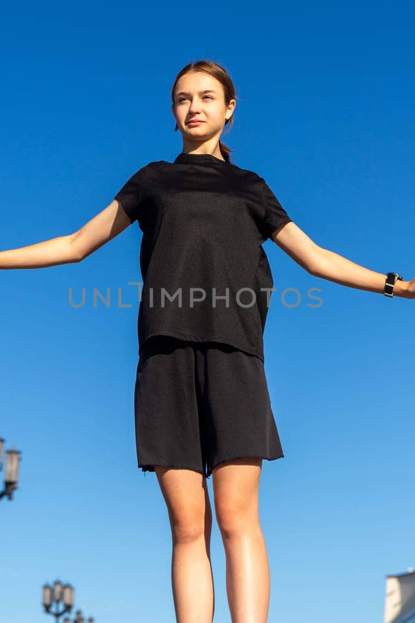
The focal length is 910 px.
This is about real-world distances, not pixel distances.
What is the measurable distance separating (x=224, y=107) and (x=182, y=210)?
646mm

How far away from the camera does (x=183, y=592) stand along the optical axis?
11.5 feet

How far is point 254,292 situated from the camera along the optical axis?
12.5 feet

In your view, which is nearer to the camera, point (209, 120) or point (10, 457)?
point (209, 120)

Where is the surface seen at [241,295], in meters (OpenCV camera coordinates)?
(0.14, -0.07, 3.75)

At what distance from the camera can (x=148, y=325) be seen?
3.66 meters

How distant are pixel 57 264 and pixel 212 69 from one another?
1.14 m

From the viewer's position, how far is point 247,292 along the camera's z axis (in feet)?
12.4

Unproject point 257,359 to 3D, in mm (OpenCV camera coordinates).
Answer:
(207, 198, 3727)

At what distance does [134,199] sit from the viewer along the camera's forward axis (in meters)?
4.03

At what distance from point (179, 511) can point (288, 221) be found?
136 cm

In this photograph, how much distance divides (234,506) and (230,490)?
7 cm

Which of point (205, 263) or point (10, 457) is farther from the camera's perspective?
point (10, 457)

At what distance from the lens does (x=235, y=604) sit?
3.48 meters

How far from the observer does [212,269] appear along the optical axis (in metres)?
3.72

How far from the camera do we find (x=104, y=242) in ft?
13.5

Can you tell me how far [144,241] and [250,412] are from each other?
951 mm

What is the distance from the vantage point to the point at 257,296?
3.83 m

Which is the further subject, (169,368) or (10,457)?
(10,457)

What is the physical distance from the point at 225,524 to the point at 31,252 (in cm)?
147

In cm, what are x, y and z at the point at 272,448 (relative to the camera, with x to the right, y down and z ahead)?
(26, 55, 364)
